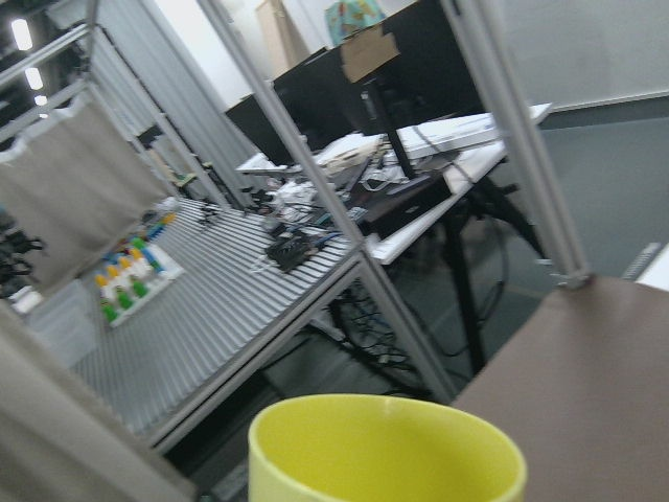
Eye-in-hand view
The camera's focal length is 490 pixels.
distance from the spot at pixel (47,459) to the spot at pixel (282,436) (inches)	39.4
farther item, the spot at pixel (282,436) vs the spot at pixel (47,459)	spot at pixel (47,459)
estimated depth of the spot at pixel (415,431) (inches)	7.2
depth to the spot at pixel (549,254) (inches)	28.9
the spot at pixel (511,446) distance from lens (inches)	6.2
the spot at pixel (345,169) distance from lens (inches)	68.5
